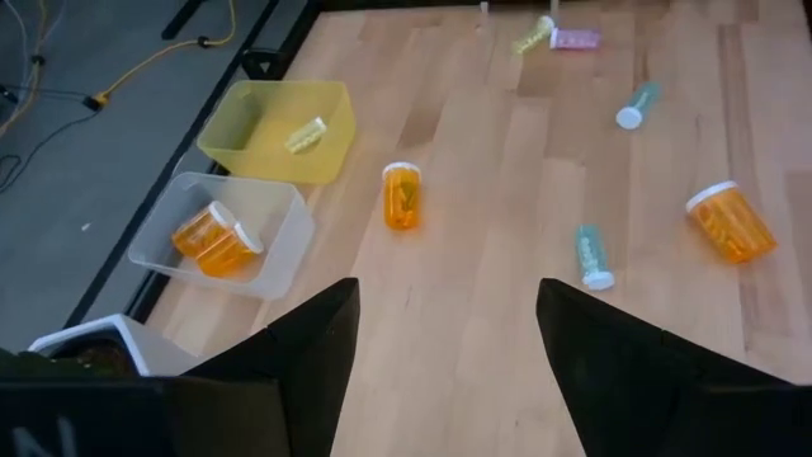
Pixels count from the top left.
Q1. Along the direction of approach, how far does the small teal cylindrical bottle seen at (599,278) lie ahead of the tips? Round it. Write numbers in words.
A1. twenty-five centimetres

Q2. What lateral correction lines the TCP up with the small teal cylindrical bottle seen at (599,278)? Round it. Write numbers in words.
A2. right by seventeen centimetres

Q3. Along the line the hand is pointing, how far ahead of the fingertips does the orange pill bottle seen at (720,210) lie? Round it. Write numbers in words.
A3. twenty-six centimetres

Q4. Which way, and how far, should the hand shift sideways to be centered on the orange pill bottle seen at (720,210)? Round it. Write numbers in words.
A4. right by twenty-eight centimetres

